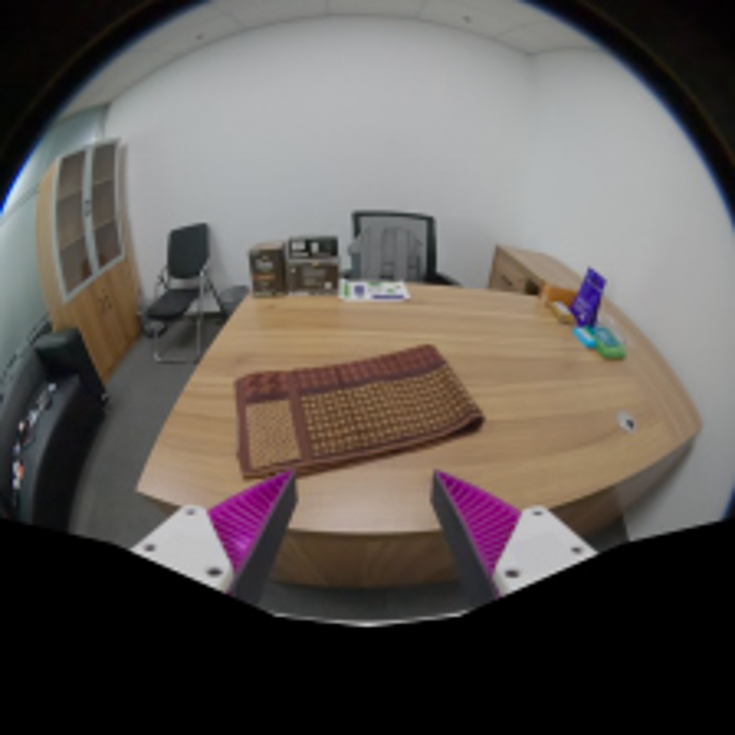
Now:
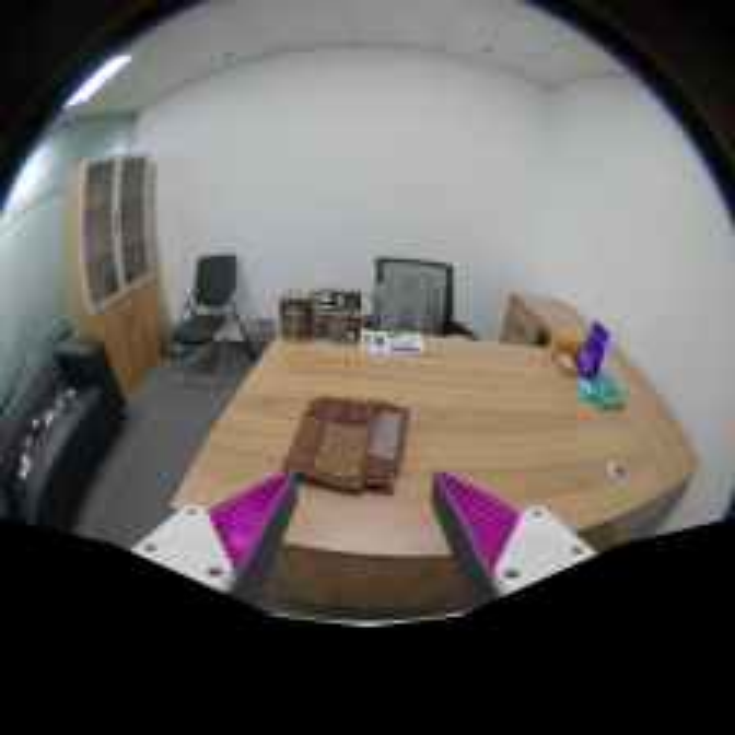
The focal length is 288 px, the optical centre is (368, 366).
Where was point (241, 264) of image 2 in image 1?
[213, 232]
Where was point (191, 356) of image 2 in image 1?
[169, 332]
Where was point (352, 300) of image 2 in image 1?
[328, 246]
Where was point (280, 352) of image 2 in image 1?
[252, 308]
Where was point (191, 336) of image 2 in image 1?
[166, 311]
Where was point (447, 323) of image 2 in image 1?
[431, 274]
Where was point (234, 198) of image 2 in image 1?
[204, 167]
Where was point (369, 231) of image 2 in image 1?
[344, 187]
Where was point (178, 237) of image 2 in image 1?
[149, 214]
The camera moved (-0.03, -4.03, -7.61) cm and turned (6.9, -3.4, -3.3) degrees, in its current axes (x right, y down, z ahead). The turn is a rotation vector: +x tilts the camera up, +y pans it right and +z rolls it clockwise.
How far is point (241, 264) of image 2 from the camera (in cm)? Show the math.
In image 1: (213, 232)
Lens distortion: too large to triangulate
Depth by eye ≈ 189.3 cm
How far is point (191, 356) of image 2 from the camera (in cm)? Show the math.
In image 1: (169, 332)
Lens distortion: too large to triangulate
Depth by eye ≈ 212.5 cm
